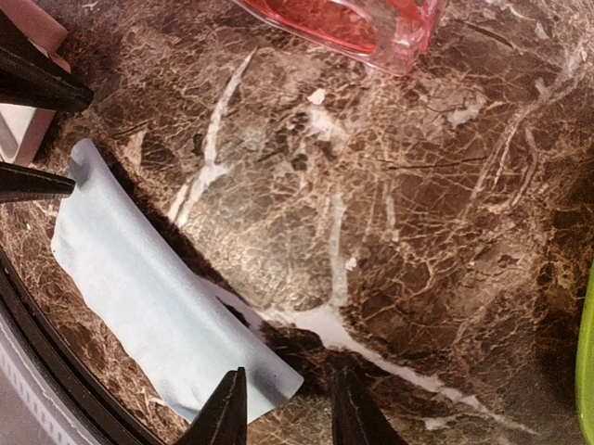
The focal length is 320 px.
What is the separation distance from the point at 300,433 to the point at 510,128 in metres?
0.134

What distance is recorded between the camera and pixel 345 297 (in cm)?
10.0

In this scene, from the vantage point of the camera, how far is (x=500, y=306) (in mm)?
85

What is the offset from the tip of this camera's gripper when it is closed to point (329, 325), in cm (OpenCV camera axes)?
(1.3, -1.8, 0.9)

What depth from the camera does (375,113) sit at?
9.4 centimetres

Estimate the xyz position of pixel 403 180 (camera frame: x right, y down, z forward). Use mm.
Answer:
(35, -13, 93)

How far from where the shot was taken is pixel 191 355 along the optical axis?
0.383 ft

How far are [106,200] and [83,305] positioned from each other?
6.5cm

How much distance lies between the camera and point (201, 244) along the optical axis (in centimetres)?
11.4

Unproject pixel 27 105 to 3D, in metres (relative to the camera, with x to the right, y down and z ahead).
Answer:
(-0.116, -0.052, 0.101)

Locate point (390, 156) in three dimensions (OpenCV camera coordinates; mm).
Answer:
(31, -21, 94)

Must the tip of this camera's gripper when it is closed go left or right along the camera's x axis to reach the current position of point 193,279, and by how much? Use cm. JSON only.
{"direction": "left", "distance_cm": 3.5}

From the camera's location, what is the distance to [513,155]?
0.267 feet

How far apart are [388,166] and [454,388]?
0.080 metres

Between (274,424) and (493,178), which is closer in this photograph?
(493,178)

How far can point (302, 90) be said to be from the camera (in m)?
0.100

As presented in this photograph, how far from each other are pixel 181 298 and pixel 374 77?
102 millimetres

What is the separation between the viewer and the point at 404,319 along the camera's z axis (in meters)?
0.095

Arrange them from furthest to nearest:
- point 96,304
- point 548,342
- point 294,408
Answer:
point 96,304
point 294,408
point 548,342

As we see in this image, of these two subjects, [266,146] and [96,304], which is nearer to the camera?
[266,146]

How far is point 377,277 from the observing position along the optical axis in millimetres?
97

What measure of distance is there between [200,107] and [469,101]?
0.309 feet

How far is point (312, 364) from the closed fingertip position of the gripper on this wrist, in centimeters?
1.4

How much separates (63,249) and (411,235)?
0.161 m

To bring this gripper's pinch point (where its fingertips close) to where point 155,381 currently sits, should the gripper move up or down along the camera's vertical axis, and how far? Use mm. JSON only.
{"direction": "down", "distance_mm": 21}

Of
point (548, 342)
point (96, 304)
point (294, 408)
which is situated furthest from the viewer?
point (96, 304)

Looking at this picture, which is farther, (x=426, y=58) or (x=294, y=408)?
(x=294, y=408)
